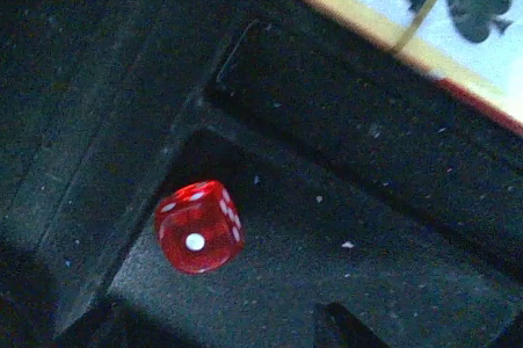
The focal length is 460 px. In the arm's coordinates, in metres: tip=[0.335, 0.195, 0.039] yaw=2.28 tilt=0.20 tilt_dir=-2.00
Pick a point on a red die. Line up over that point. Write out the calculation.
Red die: pixel (196, 220)
Spot straight below the gripper: (225, 270)
Offset right in the image ≈ -0.006 m
Offset up in the image ≈ 0.018 m
Image right, in the arm's axes = (cos(yaw), sin(yaw)) = (cos(2.28), sin(2.28)) = (-0.651, 0.759)
Image up, in the arm's axes = (-sin(yaw), cos(yaw)) = (-0.759, -0.651)
Move = offset right × image right + offset up × image up = -0.006 × (-0.651, 0.759) + 0.018 × (-0.759, -0.651) = (-0.010, -0.016) m
New position = tip + move = (0.335, 0.195) + (-0.010, -0.016) = (0.325, 0.179) m
Length of the move = √((-0.010)² + (-0.016)²) = 0.019 m
Already lined up (within 0.02 m)? 0.019 < 0.02, so yes
